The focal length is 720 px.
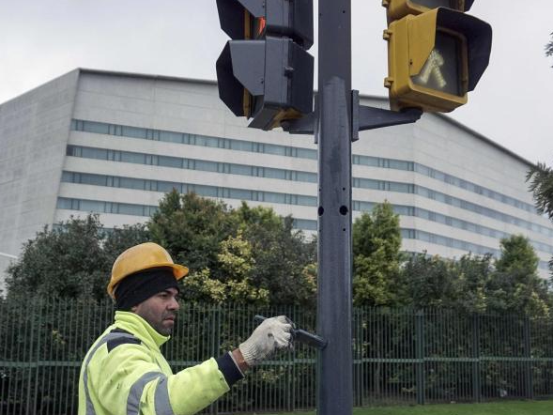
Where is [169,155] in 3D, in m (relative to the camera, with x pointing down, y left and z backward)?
(-4.57, 9.43, -63.81)

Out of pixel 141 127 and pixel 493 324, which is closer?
pixel 493 324

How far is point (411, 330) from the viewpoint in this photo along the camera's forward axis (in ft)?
57.0

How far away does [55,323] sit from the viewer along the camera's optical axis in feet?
44.4

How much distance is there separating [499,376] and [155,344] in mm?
17789

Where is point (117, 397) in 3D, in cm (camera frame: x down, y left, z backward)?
(64, 53, -240)

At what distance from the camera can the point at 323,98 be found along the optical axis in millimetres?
3068

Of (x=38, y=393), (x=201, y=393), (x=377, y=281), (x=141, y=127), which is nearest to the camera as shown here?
(x=201, y=393)

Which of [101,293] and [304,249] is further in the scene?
[304,249]

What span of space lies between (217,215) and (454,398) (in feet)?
25.0

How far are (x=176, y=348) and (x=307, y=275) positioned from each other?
14.6ft

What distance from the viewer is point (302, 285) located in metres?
17.7

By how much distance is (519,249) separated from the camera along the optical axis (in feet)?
132

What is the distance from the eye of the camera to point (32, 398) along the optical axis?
13.1 metres

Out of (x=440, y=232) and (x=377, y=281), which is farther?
(x=440, y=232)

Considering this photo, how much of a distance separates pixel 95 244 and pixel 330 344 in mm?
15031

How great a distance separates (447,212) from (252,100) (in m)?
74.0

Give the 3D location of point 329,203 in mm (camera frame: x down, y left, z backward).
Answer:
(-17, -213, -2942)

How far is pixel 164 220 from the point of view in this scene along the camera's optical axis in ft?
63.5

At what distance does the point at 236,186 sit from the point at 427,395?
4863 centimetres

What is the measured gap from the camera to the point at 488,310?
21308 mm

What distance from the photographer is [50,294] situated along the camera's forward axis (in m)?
16.5

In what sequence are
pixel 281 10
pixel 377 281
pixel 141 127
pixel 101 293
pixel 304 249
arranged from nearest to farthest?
pixel 281 10
pixel 101 293
pixel 304 249
pixel 377 281
pixel 141 127
